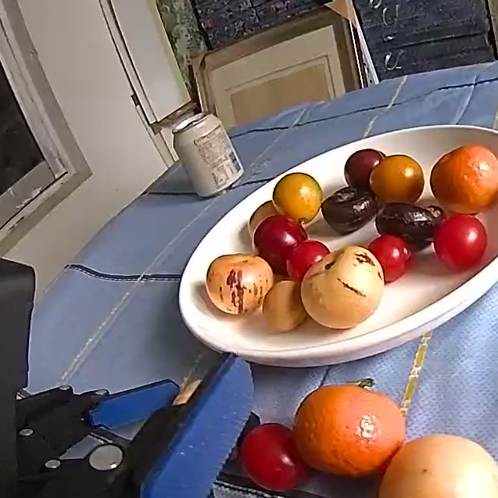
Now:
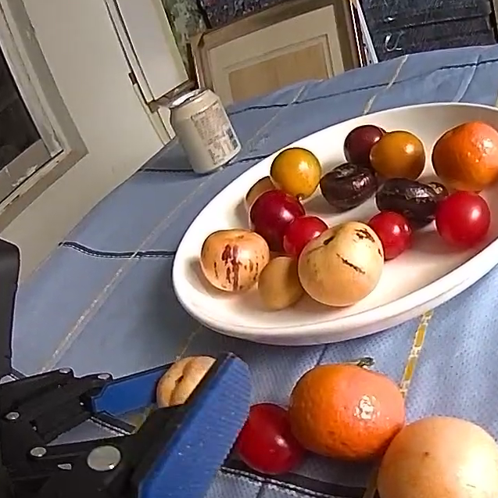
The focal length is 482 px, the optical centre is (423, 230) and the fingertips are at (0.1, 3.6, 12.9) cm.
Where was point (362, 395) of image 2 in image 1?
[363, 414]
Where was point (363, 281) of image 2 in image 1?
[364, 303]
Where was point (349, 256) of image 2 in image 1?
[349, 280]
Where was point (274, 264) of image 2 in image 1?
[278, 288]
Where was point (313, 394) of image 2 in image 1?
[316, 414]
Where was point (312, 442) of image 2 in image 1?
[316, 460]
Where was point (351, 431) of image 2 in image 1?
[353, 449]
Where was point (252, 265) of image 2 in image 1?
[257, 289]
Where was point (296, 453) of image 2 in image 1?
[301, 471]
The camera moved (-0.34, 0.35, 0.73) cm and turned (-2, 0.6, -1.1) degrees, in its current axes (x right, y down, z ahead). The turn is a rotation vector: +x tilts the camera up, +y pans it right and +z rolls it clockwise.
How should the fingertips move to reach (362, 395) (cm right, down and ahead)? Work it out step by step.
Match in image 1: (363, 414)
Lens distortion: too large to triangulate
Estimated depth ≈ 17.1 cm
Right of the camera ≈ -2.3 cm
Down from the camera ≈ 6.1 cm
From the fingertips = (right, down, depth) - fingertips = (-2.3, 6.1, 17.1) - (0.1, 3.6, 12.9) = (-2.4, 2.5, 4.2) cm
If I closed now, would that point be between the fingertips? no
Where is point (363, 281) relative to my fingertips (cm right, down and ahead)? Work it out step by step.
Match in image 1: (364, 303)
Lens distortion: small
Corrected for the turn = (364, 303) rotated by (2, -0.6, 1.1) degrees = (358, 285)
Disparity in x = 358 - 363 = -5 px, too small to triangulate
Estimated depth ≈ 23.7 cm
Right of the camera = (x - centre x) × depth / focal length = (363 - 423) × 23.7 / 482 = -3.0 cm
Down from the camera = (y - centre y) × depth / focal length = (281 - 230) × 23.7 / 482 = 2.5 cm
From the fingertips = (right, down, depth) - fingertips = (-3.0, 2.5, 23.7) - (0.1, 3.6, 12.9) = (-3.1, -1.1, 10.8) cm
If I closed now, would that point be between the fingertips? no
